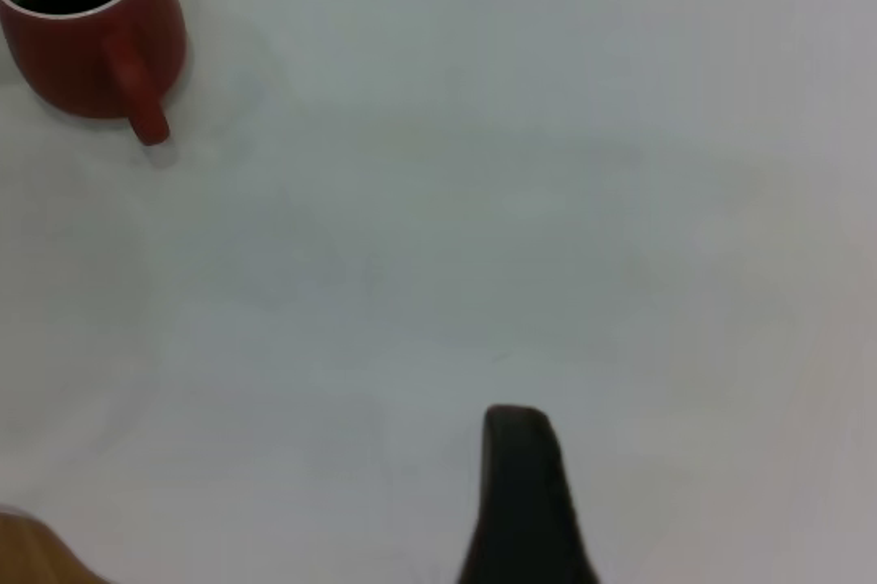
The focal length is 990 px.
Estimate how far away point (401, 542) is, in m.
0.452
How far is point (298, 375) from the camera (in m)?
0.491
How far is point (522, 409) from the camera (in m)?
0.484
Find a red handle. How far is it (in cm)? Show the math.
Pixel: (127, 68)
Opposite edges: (114, 33), (158, 143)
Size in the image = sqrt((158 - 114)^2 + (143 - 33)^2) = 118 px
Physical size: about 6.3 cm
Depth = focal length * physical size / size in the image = 990 * 6.3 / 118 = 52.9 cm
